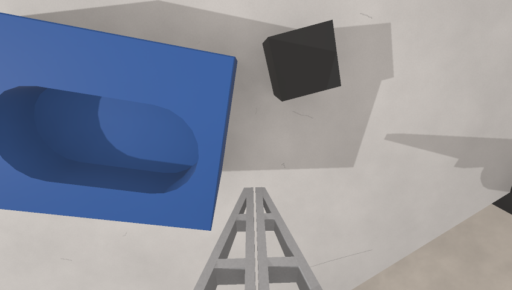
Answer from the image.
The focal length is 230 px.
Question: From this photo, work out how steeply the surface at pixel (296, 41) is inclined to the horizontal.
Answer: 0°.

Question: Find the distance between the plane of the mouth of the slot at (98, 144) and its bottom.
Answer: 2 cm.

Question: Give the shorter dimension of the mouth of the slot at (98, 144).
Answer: 4 cm.

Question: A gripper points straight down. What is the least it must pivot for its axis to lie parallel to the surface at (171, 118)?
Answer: 90°.

